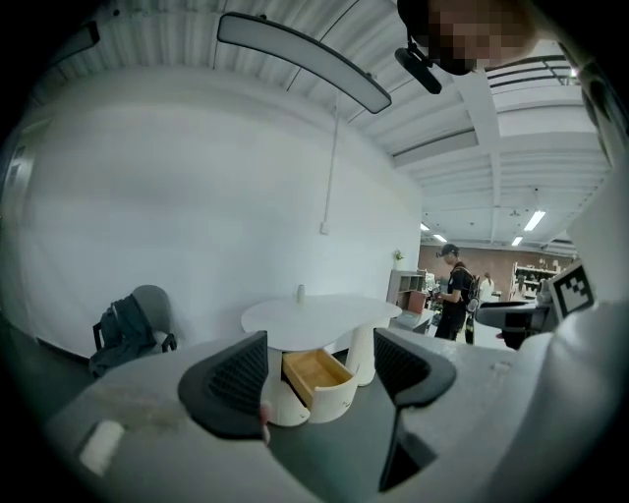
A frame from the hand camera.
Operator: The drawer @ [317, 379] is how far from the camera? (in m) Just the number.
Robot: 0.580
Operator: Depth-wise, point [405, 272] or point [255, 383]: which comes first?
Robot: point [255, 383]
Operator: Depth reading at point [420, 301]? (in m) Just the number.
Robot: 1.894
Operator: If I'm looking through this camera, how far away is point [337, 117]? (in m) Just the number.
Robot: 1.241
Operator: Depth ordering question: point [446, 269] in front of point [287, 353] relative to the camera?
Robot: no
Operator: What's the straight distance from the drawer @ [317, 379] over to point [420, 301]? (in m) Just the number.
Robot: 2.013
